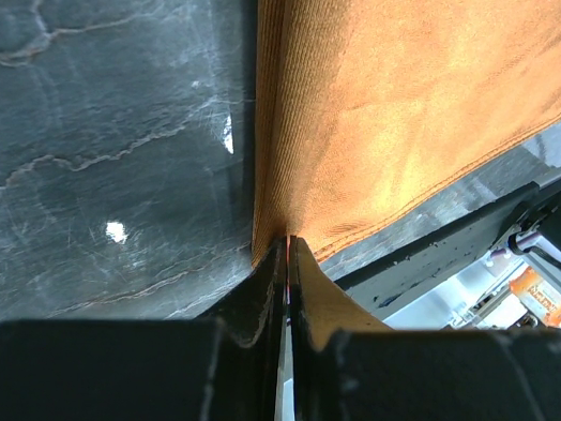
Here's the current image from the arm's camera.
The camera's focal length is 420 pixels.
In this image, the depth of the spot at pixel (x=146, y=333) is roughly 3.4 centimeters.
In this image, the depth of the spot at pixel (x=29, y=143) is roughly 7.2 centimeters.
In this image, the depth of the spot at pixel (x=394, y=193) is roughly 18.0 centimeters.
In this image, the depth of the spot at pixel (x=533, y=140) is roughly 25.8 centimeters.
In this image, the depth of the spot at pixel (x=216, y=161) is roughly 10.3 centimeters.
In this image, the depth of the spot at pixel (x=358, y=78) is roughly 10.8 centimeters.
